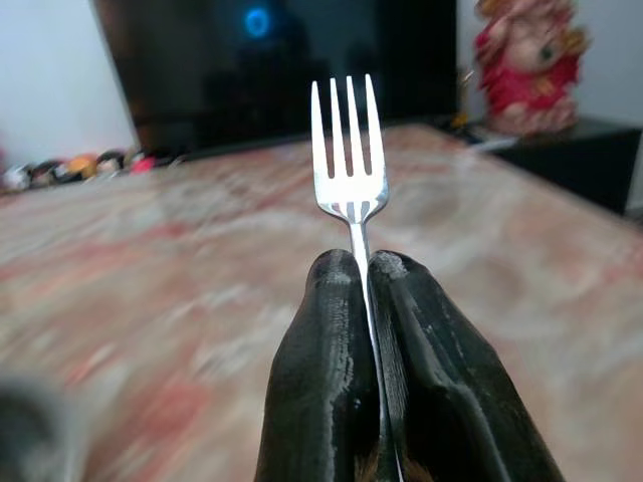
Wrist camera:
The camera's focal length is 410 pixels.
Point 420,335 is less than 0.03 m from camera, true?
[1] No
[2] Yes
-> 1
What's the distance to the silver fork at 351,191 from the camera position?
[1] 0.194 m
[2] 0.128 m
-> 2
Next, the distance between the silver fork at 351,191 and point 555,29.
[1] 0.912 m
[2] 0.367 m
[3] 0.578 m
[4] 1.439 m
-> 4
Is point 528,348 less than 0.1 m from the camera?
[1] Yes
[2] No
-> 2
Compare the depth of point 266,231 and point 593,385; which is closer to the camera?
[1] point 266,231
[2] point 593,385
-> 2
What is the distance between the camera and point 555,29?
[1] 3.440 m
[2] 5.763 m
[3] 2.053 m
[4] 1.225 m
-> 4
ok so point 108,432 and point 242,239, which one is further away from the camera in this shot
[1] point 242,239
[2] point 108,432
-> 1
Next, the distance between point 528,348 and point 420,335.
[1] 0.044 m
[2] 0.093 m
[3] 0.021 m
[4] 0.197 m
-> 4
